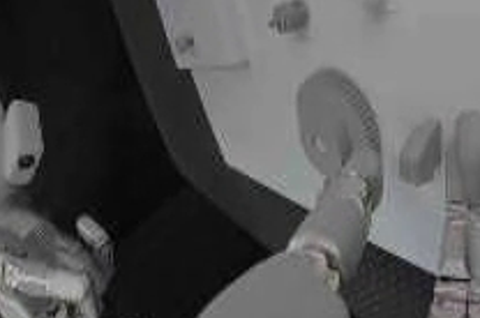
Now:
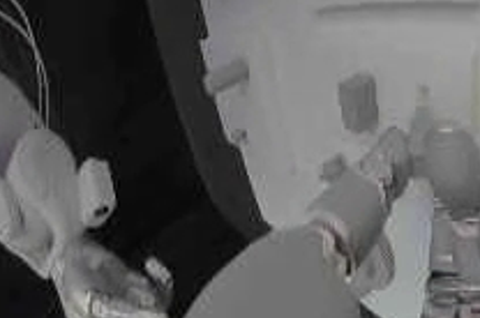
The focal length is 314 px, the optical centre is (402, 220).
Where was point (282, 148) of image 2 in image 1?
[231, 34]
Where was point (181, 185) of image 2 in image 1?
[155, 174]
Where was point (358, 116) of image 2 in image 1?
out of view
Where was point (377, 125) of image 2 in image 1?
out of view
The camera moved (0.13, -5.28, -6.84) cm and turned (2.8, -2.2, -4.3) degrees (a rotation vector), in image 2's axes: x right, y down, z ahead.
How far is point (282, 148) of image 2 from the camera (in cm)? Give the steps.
In image 1: (231, 34)
Lens distortion: too large to triangulate
Depth ~ 26.4 cm
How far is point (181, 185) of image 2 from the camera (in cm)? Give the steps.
In image 1: (155, 174)
Lens distortion: too large to triangulate
Depth ~ 119.7 cm
